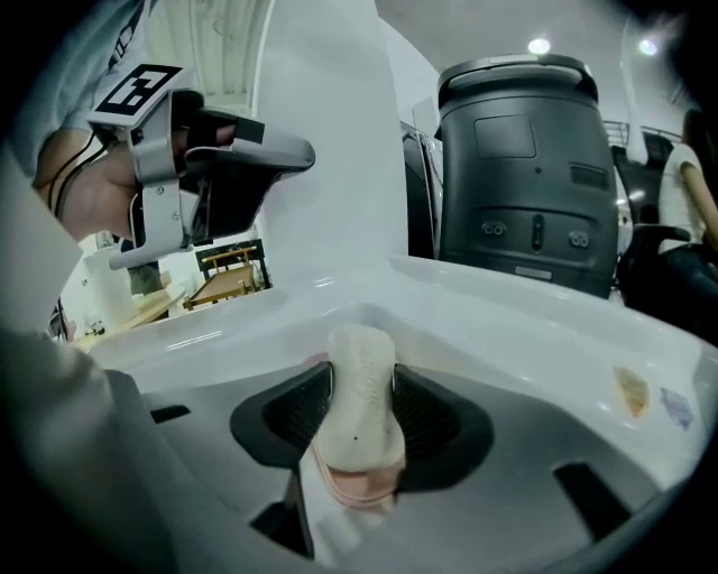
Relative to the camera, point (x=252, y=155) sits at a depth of 95 mm.
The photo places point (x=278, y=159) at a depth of 112 mm.
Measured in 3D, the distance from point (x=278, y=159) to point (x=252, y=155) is 22 mm.
